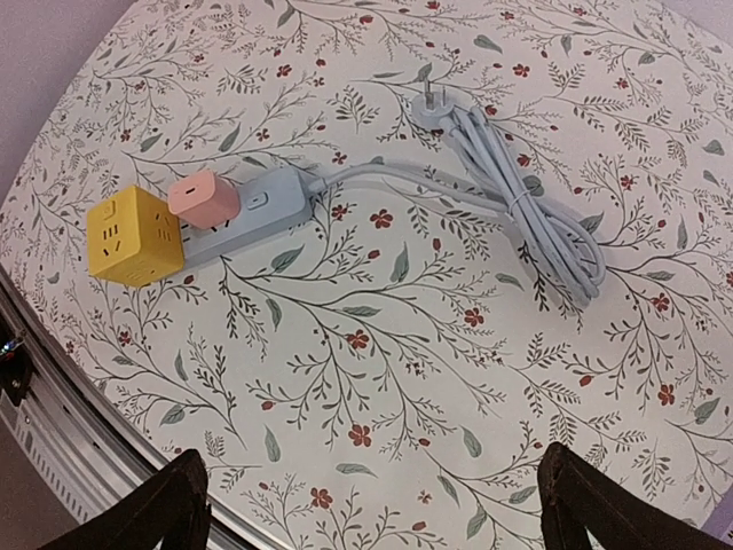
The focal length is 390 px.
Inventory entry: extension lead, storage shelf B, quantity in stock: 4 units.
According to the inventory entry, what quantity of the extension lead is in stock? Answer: The inventory entry lists 4 units in stock.
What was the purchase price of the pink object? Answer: The photo cannot show that.
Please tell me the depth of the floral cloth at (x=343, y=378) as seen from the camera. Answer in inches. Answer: About 11.4 inches.
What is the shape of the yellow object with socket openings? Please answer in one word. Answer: Cube
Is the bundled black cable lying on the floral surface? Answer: The bundled cable on the floral surface is pale blue-grey, not black.
